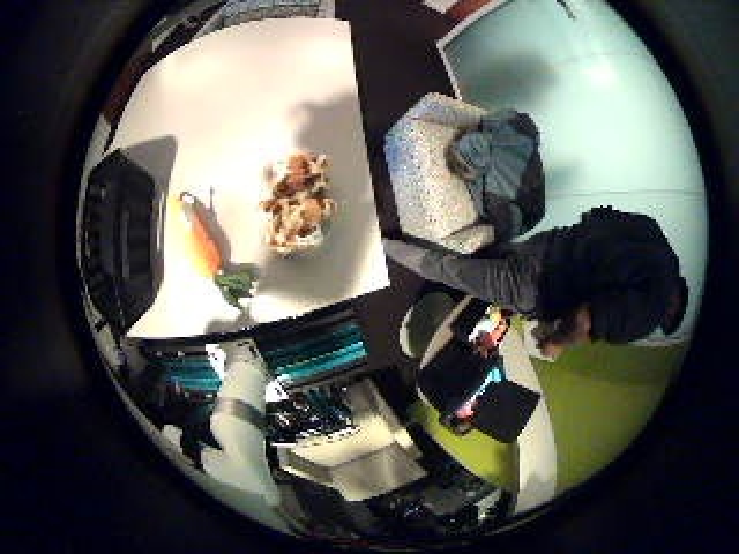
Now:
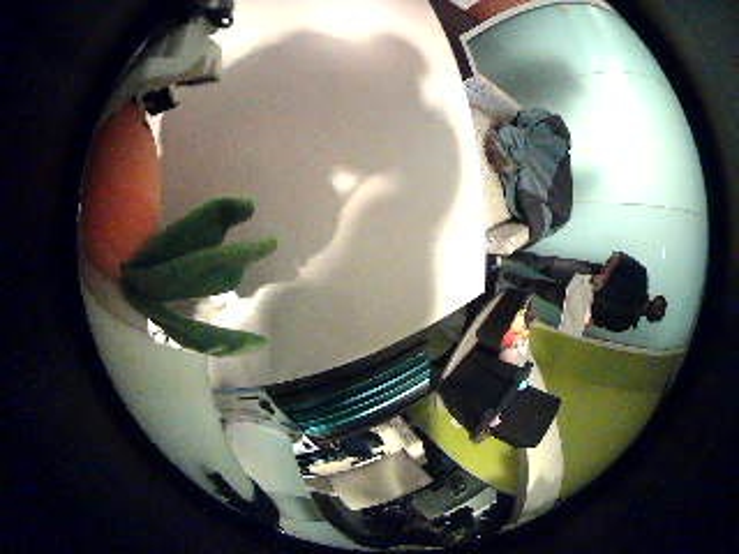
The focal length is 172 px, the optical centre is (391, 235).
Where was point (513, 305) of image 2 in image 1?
[485, 301]
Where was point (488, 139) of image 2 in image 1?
[447, 151]
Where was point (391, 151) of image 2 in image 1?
hidden
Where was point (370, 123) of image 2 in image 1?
hidden
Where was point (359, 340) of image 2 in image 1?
[296, 303]
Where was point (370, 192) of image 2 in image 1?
hidden
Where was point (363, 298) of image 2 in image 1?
[296, 280]
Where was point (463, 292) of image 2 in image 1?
[366, 282]
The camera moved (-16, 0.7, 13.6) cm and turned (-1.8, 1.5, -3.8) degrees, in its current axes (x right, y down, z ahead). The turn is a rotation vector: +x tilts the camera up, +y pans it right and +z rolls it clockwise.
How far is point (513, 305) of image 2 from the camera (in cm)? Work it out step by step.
In image 1: (485, 301)
Lens distortion: too large to triangulate
Depth ~ 74.1 cm
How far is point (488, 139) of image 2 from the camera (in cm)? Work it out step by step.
In image 1: (447, 151)
Lens distortion: too large to triangulate
Depth ~ 72.5 cm
